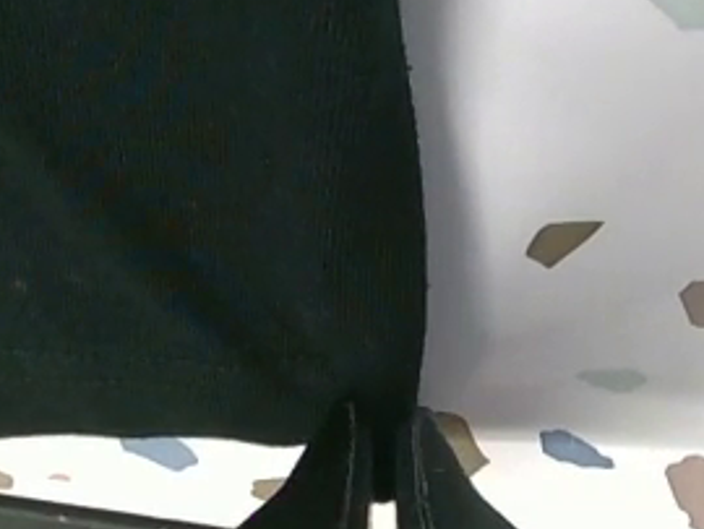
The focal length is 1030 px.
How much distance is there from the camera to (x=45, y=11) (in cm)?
11.1

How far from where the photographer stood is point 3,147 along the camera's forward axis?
0.409 feet

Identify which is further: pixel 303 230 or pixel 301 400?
pixel 301 400

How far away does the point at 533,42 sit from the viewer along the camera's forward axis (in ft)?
0.33

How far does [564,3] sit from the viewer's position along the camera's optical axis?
0.10 m

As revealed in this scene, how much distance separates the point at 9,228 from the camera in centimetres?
13.4

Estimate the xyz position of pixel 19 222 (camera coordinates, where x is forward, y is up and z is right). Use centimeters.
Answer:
(13.3, 0.5, -4.2)

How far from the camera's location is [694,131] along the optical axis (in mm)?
104

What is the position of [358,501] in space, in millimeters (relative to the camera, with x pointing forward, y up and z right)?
(107, -25, 1)

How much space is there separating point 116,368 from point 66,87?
1.84 inches

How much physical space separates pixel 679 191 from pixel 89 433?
0.10 metres

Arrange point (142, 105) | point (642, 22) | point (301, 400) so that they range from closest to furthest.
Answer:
point (642, 22), point (142, 105), point (301, 400)

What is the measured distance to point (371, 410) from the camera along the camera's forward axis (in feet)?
0.46

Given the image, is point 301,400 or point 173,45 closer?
point 173,45

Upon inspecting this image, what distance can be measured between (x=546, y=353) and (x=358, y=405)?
0.03 metres

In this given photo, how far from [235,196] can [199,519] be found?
0.287ft

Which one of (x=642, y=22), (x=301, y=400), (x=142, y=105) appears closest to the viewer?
(x=642, y=22)

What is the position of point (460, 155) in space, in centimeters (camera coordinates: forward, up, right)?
(11.3, 1.2, 1.2)

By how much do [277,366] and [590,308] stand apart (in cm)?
4.3

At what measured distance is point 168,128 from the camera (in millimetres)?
118

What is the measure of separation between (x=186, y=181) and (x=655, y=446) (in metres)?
0.07

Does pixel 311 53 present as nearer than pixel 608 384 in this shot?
Yes

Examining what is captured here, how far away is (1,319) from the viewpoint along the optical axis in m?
0.15
